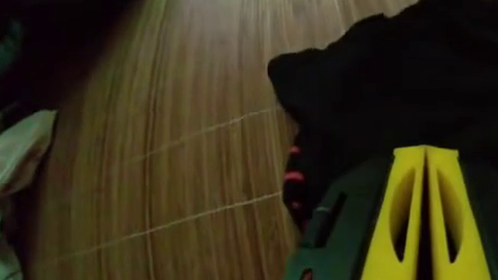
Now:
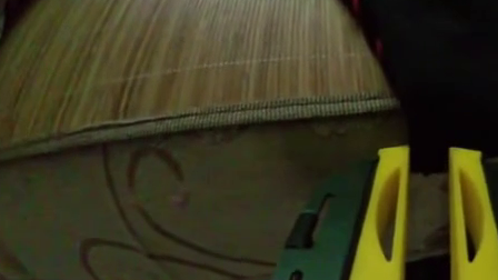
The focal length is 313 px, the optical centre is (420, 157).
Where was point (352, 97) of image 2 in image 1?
out of view
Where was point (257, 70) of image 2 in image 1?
out of view
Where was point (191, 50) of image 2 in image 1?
out of view
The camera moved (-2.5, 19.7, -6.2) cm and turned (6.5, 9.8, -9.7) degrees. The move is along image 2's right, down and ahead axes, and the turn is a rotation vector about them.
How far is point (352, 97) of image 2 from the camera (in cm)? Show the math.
Same point in image 1: out of view, so can't triangulate
Depth by eye ≈ 17.2 cm
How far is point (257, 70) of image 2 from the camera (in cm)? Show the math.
Same point in image 1: out of view, so can't triangulate
Depth by eye ≈ 16.6 cm
